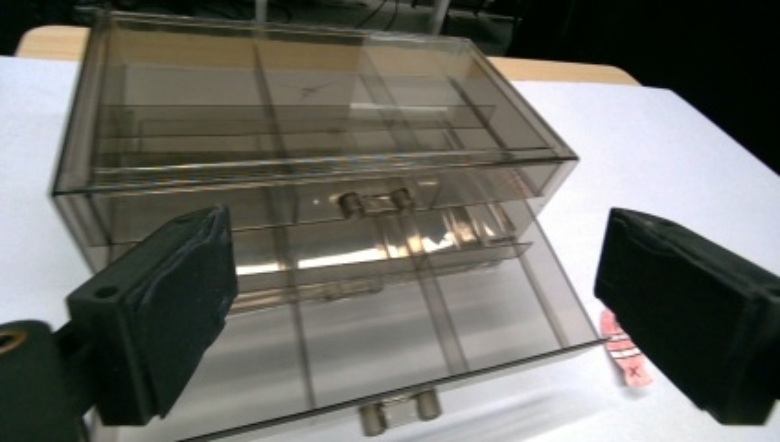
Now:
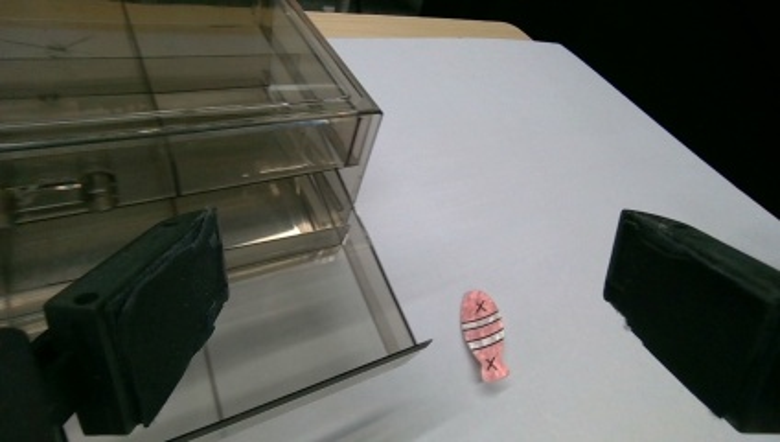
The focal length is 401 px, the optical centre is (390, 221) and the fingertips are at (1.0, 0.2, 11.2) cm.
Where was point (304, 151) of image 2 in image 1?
[510, 184]
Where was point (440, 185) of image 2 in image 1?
[574, 216]
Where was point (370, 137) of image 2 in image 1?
[562, 176]
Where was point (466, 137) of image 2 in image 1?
[591, 175]
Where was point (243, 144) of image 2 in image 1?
[464, 177]
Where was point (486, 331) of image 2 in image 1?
[627, 344]
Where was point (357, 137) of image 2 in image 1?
[553, 176]
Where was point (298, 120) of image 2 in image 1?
[512, 162]
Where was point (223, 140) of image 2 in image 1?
[461, 174]
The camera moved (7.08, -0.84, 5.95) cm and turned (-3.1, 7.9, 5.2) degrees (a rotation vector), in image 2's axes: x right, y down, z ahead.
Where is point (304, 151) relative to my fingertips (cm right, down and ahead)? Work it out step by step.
Match in image 1: (510, 184)
Lens distortion: small
Corrected for the turn = (510, 184) rotated by (3.1, -7.9, -5.2) degrees = (448, 155)
Parallax in x = 448 - 304 = 144 px
Pixels from centre = 448 - 390 = 58 px
Depth = (focal length · move right - pixels from centre · move ahead) / parallax = (401 · 7.08 - 58 · 5.95) / 144 = (2839.08 - 345.1) / 144 = 2493.98 / 144 = 17.3 cm
Right of the camera = (x - centre x) · depth / focal length = (304 - 390) · 17.3 / 401 = -3.7 cm
Down from the camera = (y - centre y) · depth / focal length = (151 - 221) · 17.3 / 401 = -3.0 cm
From the fingertips = (right, down, depth) - fingertips = (-3.7, -3.0, 17.3) - (1.0, 0.2, 11.2) = (-4.7, -3.2, 6.1) cm
Would closing now pinch that exact spot? no
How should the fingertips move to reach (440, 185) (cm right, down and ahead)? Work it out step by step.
Match in image 1: (574, 216)
Lens distortion: small
Corrected for the turn = (574, 216) rotated by (3.1, -7.9, -5.2) degrees = (509, 182)
Parallax in x = 509 - 440 = 69 px
Pixels from centre = 509 - 390 = 119 px
Depth = (focal length · move right - pixels from centre · move ahead) / parallax = (401 · 7.08 - 119 · 5.95) / 69 = (2839.08 - 708.05) / 69 = 2131.03 / 69 = 30.9 cm
Right of the camera = (x - centre x) · depth / focal length = (440 - 390) · 30.9 / 401 = 3.9 cm
Down from the camera = (y - centre y) · depth / focal length = (185 - 221) · 30.9 / 401 = -2.8 cm
From the fingertips = (right, down, depth) - fingertips = (3.9, -2.8, 30.9) - (1.0, 0.2, 11.2) = (2.9, -3.0, 19.7) cm
Would closing now pinch that exact spot? no
